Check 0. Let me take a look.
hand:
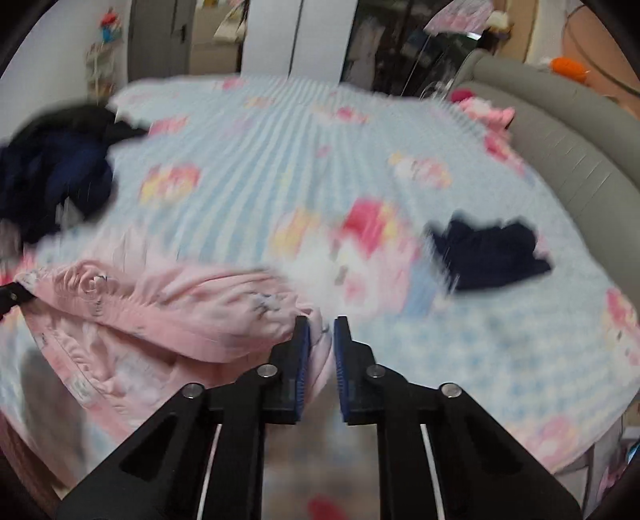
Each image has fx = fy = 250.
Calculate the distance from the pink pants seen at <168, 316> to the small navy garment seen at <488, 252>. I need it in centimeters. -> 37.5
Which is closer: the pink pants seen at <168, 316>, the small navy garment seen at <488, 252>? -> pink pants
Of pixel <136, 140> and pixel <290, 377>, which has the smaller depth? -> pixel <290, 377>
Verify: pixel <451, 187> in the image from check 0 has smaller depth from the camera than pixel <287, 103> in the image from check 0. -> Yes.
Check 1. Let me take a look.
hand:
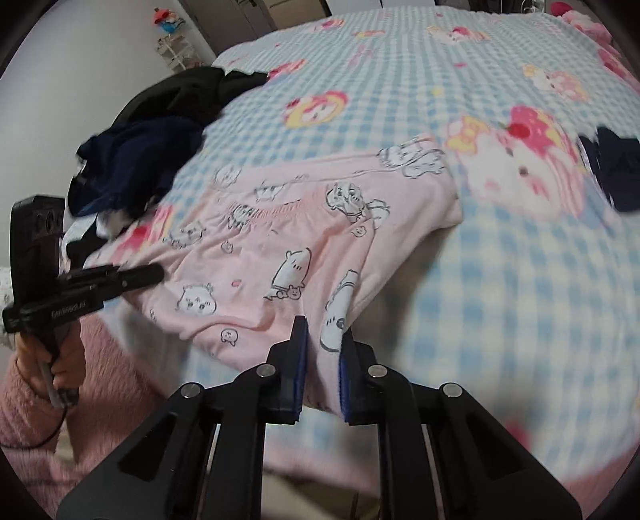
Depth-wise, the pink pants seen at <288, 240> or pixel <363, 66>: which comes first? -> pink pants seen at <288, 240>
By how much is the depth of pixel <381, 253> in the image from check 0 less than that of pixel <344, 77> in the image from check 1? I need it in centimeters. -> 9.5
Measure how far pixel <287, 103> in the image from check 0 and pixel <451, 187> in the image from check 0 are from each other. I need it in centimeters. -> 59.3
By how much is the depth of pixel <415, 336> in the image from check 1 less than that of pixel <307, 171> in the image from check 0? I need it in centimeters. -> 25.0
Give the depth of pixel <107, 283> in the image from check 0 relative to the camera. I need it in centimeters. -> 15.0
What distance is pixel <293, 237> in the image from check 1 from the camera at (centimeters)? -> 16.7
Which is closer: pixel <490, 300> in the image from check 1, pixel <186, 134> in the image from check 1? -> pixel <490, 300> in the image from check 1
